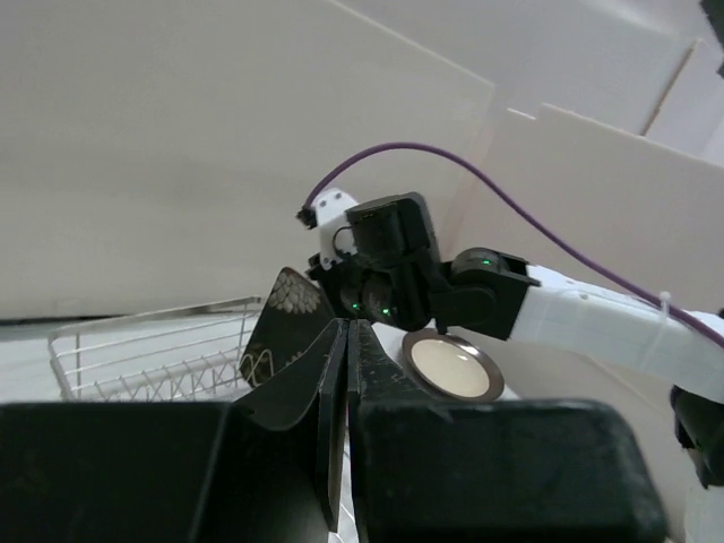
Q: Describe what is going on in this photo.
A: A black and white robot arm reaches in from the right, close to a dark patterned plate standing at a wire rack. A round cream plate with a dark rim is near the arm, and pale panels form the background. The dark fingers of the camera's own gripper fill the bottom of the view.
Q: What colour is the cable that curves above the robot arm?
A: Purple
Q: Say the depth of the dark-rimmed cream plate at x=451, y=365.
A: 92.7 cm
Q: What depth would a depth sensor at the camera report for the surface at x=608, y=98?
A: 126.0 cm
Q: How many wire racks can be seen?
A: One
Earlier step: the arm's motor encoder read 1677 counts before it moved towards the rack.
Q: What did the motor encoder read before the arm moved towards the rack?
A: 1677 counts
